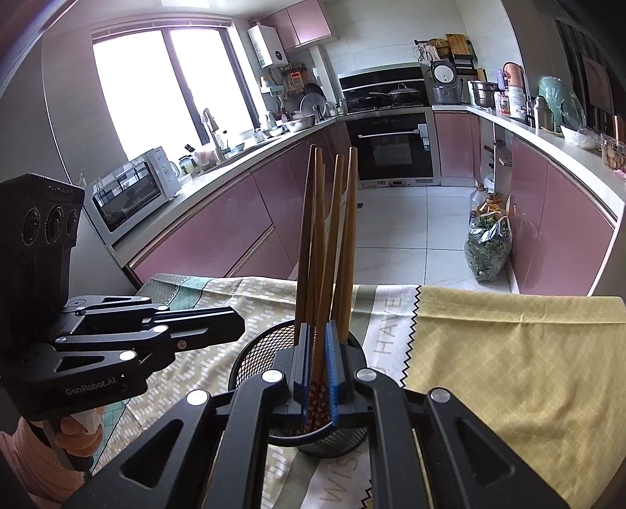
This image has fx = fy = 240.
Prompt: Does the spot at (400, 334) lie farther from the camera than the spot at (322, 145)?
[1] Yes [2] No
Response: 2

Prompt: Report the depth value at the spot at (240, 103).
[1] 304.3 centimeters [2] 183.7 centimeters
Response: 2

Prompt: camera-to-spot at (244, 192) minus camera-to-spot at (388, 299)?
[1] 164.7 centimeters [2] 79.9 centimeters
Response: 2

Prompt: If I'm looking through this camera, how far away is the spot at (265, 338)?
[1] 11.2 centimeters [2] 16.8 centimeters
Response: 2

